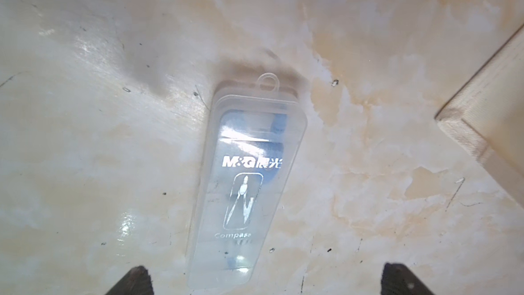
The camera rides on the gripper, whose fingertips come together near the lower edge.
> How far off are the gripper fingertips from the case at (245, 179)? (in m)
About 0.055 metres
